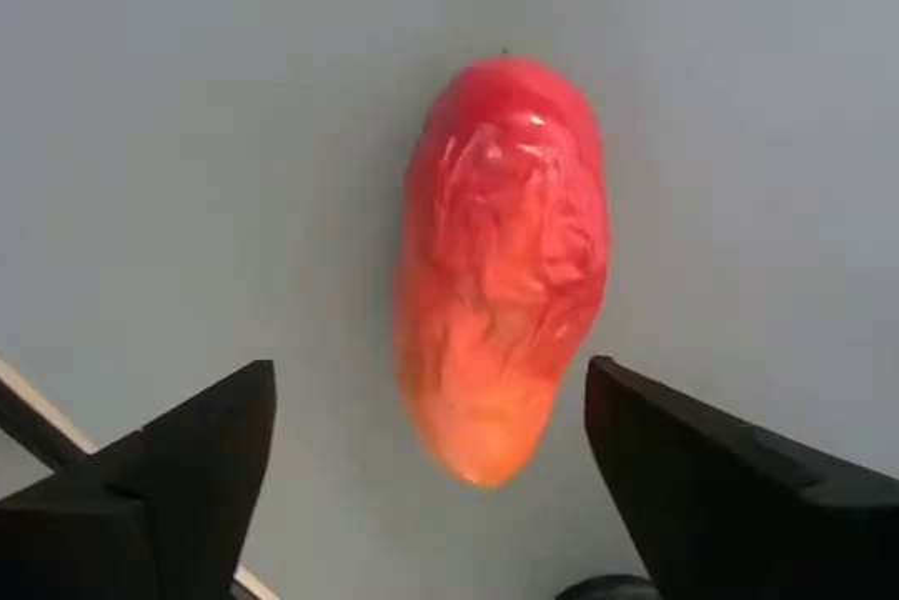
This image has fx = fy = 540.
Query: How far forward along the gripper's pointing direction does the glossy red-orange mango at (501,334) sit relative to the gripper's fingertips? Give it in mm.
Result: 35 mm
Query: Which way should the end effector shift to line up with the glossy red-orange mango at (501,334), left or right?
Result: right
